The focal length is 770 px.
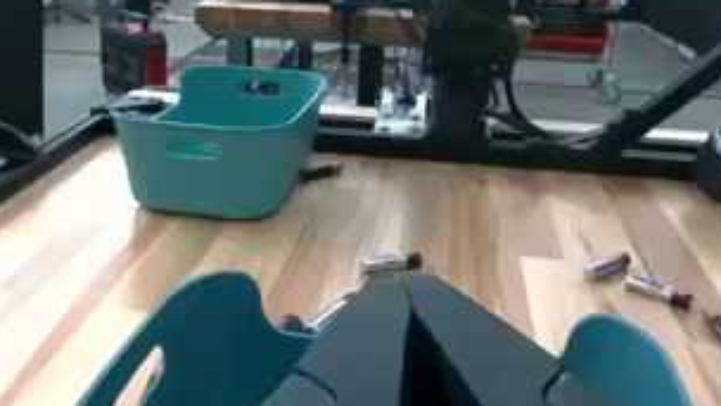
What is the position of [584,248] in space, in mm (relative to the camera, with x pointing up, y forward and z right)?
(-34, 598, 172)

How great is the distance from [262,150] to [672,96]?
0.406 meters

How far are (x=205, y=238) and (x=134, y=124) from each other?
0.335 ft

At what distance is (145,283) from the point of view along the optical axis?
0.509 metres

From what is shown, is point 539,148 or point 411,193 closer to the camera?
point 411,193

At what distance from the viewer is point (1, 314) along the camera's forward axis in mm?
464

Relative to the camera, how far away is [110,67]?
4233 millimetres

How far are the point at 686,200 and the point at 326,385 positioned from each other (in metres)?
0.696

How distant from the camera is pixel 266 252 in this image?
1.839ft

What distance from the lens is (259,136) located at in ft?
1.906

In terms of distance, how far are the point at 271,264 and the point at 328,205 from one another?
118 mm

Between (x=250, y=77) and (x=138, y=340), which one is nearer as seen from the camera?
(x=138, y=340)

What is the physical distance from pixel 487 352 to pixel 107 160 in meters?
0.696

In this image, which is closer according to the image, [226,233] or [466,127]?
[226,233]

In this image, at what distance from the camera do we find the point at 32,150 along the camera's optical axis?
66.5 cm

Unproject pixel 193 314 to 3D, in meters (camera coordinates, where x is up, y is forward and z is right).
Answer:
(-0.047, 0.328, -0.071)

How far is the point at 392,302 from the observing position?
9.4cm

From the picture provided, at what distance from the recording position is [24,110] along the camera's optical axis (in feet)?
10.112

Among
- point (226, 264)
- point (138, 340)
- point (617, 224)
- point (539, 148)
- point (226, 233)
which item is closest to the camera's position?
point (138, 340)

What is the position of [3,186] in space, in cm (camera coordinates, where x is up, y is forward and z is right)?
(1.4, 62.4, -29.5)

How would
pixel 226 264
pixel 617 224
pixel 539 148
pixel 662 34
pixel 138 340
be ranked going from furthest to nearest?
pixel 662 34 → pixel 539 148 → pixel 617 224 → pixel 226 264 → pixel 138 340

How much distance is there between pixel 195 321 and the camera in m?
0.329

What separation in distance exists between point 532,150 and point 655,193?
121mm
